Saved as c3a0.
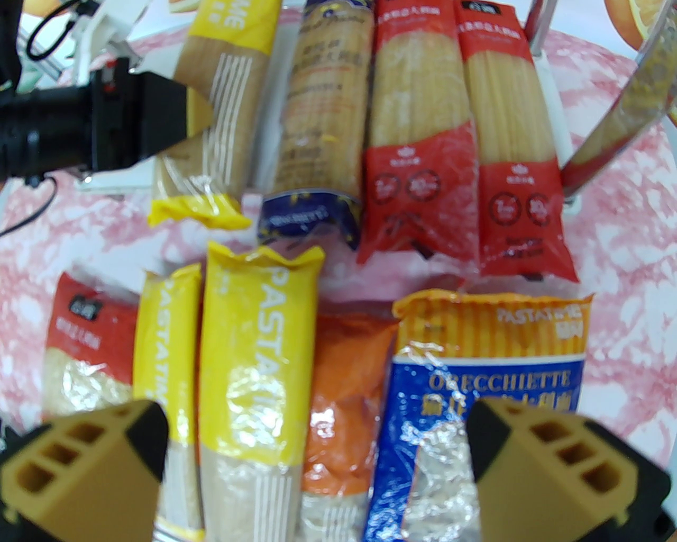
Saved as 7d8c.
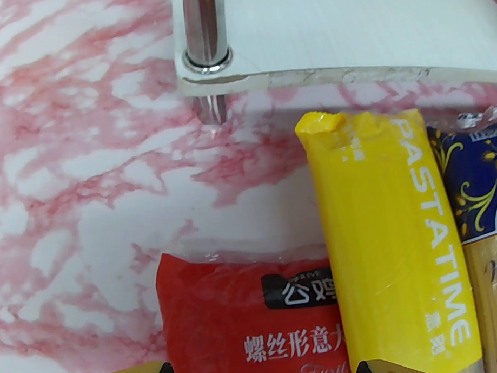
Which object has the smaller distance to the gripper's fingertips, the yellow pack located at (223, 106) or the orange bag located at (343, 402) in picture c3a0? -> orange bag
